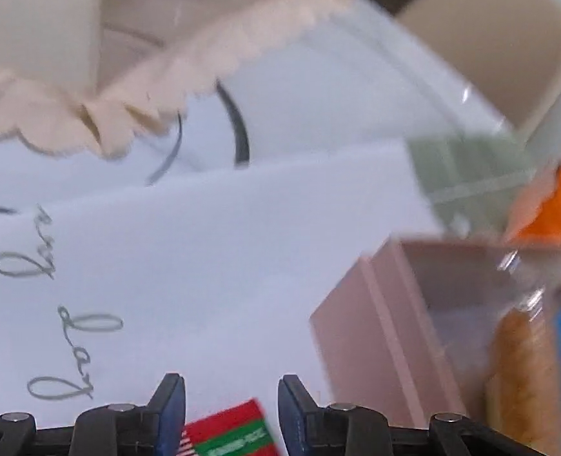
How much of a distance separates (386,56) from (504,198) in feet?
0.66

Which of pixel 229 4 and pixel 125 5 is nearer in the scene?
pixel 125 5

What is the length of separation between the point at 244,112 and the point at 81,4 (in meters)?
0.13

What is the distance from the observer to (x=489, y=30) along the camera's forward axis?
0.91m

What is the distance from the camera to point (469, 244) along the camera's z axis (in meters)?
0.19

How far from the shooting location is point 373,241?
0.863 feet

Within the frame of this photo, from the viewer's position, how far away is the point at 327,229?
0.25 meters

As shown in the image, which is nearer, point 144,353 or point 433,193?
point 144,353

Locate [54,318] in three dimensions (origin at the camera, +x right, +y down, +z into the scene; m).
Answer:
(-0.089, 0.035, 0.173)

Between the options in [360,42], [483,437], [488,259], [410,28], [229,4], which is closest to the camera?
[483,437]

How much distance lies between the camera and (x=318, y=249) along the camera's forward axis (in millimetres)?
245

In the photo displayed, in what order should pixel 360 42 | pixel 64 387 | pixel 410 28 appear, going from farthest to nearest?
pixel 410 28 > pixel 360 42 > pixel 64 387

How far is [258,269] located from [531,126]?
0.85 m

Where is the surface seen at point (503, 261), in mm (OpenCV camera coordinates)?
(109, 14, 217)

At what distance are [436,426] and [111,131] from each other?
224 millimetres

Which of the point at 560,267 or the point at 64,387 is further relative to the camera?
the point at 560,267

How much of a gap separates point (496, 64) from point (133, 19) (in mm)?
821

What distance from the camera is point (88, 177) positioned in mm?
231

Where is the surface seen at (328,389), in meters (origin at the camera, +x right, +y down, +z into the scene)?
(0.022, 0.070, 0.202)

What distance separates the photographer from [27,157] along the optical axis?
225 millimetres

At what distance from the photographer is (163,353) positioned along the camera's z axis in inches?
7.31

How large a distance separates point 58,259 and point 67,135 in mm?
90

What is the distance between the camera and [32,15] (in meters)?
0.23
